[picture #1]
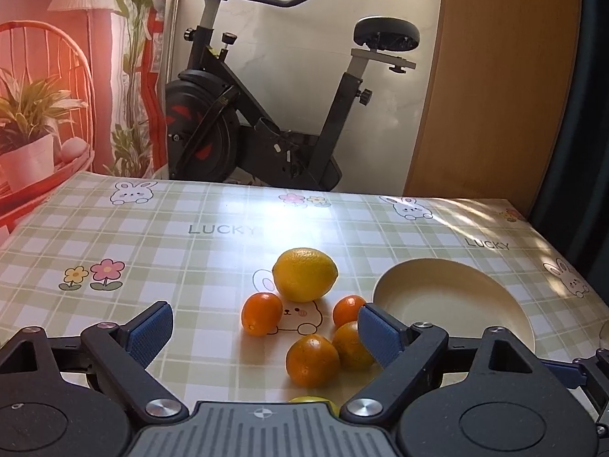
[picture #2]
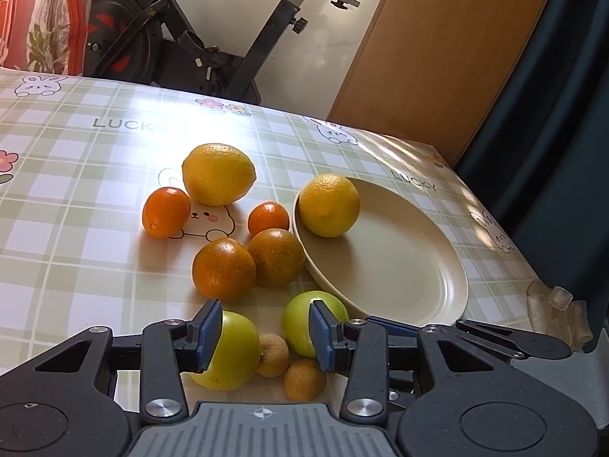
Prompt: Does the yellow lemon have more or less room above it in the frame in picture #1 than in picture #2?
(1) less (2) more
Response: (2) more

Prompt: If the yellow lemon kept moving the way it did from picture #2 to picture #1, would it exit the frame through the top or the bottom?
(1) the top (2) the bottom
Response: (2) the bottom

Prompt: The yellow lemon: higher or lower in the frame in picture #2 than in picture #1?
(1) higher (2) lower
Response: (1) higher

